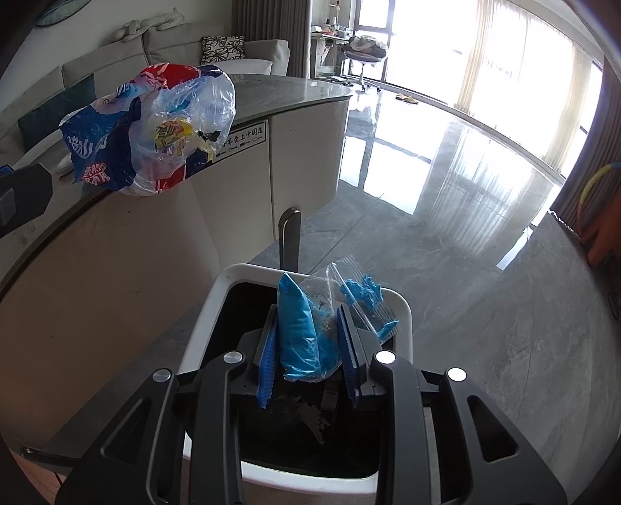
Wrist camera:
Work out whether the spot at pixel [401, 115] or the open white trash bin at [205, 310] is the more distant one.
The spot at pixel [401, 115].
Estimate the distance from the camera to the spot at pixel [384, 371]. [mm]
71 mm.
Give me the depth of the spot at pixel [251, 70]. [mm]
1349 mm.
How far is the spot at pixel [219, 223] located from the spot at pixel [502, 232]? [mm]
1109 mm.
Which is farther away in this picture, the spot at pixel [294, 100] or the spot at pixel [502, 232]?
The spot at pixel [502, 232].
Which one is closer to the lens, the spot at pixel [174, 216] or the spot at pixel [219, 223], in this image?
The spot at pixel [174, 216].
